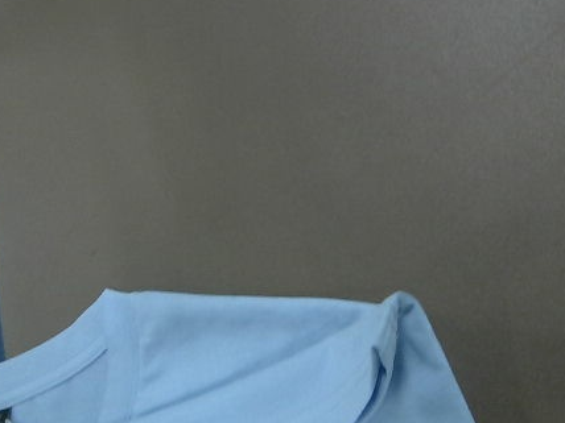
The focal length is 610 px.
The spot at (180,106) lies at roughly 0.325 m from the camera.
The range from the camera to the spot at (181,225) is 0.309 m.
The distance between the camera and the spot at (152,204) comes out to 0.319 m.
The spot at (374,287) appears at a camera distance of 0.266 m.
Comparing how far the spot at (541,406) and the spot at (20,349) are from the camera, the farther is the spot at (20,349).
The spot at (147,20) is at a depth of 0.347 m.
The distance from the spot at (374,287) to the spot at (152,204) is 0.126 m.
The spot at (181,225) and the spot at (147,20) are 0.124 m apart.
